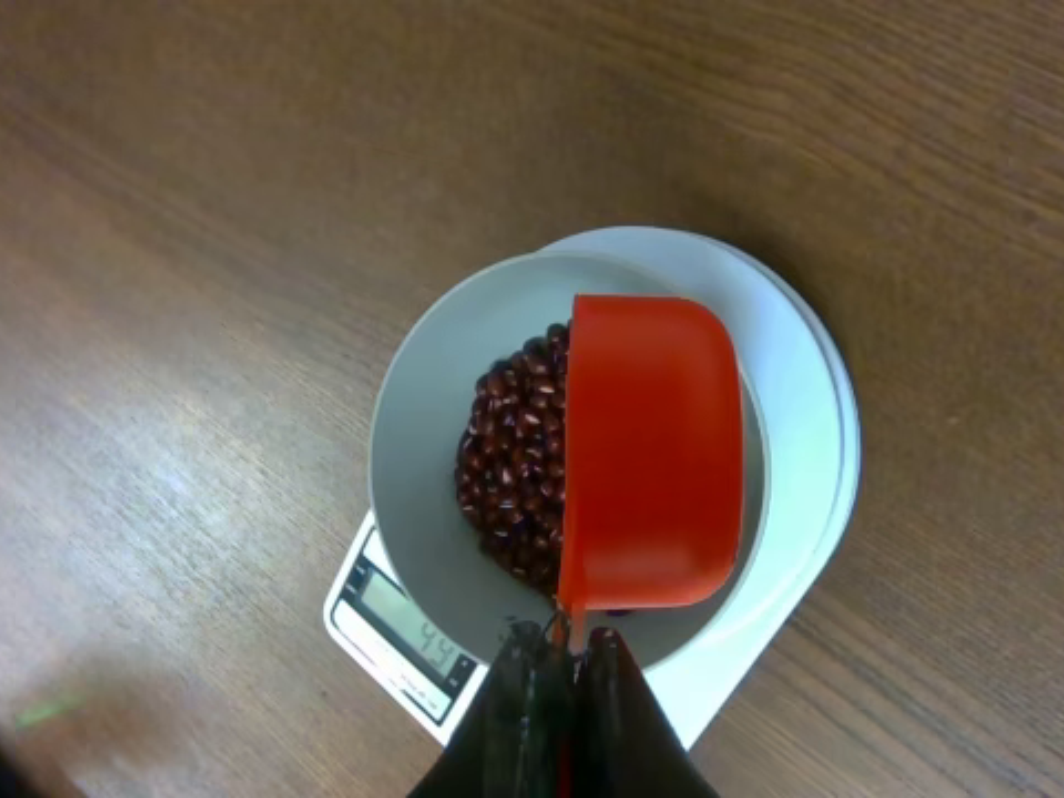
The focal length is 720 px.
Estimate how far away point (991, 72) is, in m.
0.24
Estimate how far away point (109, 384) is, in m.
0.38
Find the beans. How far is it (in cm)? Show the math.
Location: (517, 464)
Opposite edges: (507, 569), (513, 352)
Size in the image = √((513 - 507)² + (569 - 352)²) = 217 px
Real size ≈ 7.2 cm
Depth = focal length · real size / size in the image = 720 · 7.2 / 217 = 23.9 cm
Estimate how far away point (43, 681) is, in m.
0.40
